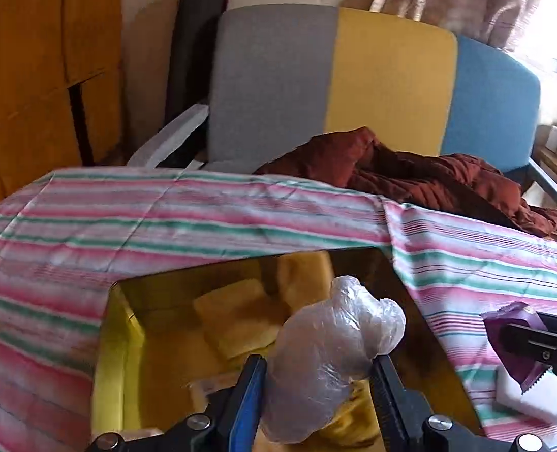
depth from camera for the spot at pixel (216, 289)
0.304 m
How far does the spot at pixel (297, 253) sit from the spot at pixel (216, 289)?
0.097 m
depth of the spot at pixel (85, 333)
0.280 m
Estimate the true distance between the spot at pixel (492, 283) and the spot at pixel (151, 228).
0.479 m
